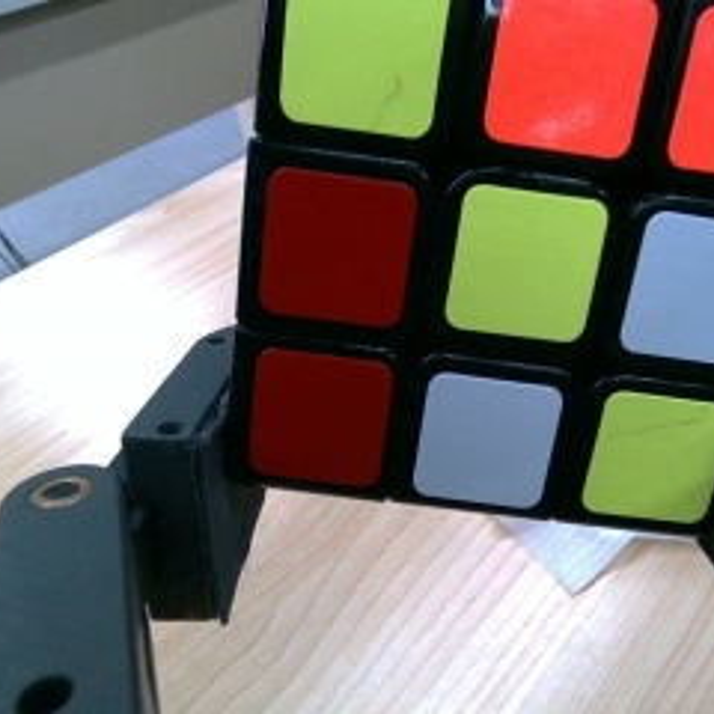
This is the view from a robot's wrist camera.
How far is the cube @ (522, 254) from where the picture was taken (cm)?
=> ~7.4 centimeters.
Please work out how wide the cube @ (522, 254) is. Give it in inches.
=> ~0.7 inches.
